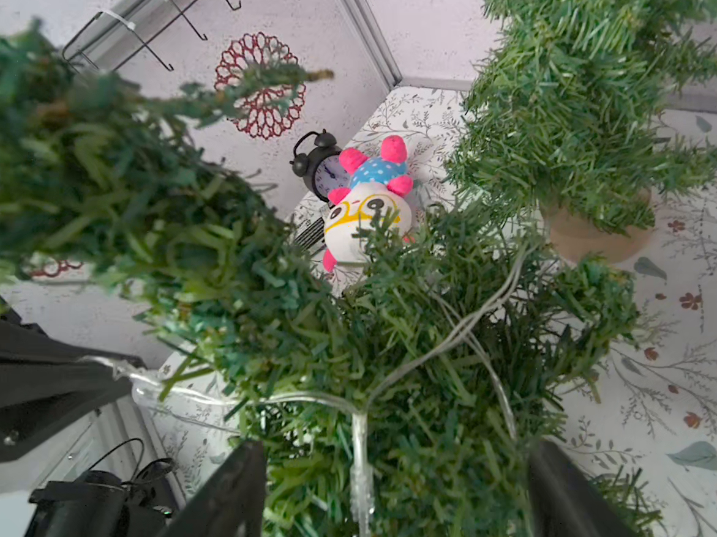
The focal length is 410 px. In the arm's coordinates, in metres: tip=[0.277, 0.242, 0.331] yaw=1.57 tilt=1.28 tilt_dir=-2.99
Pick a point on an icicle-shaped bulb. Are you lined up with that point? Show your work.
Icicle-shaped bulb: at (362, 483)
Where the gripper would land, going straight down: (464, 510)
Offset right in the image ≈ -0.026 m
Offset up in the image ≈ 0.006 m
Image right, in the arm's axes = (cos(yaw), sin(yaw)) = (cos(1.57), sin(1.57)) = (0.001, 1.000)
Image up, in the arm's axes = (-sin(yaw), cos(yaw)) = (-1.000, 0.001)
Move = offset right * image right + offset up * image up = -0.026 * (0.001, 1.000) + 0.006 * (-1.000, 0.001) = (-0.006, -0.026) m
Goal = tip + move = (0.277, 0.242) + (-0.006, -0.026) = (0.271, 0.216) m
Length of the move = sqrt((-0.006)^2 + (-0.026)^2) = 0.027 m
Lined up (within 0.02 m)? 0.027 >= 0.02, so no
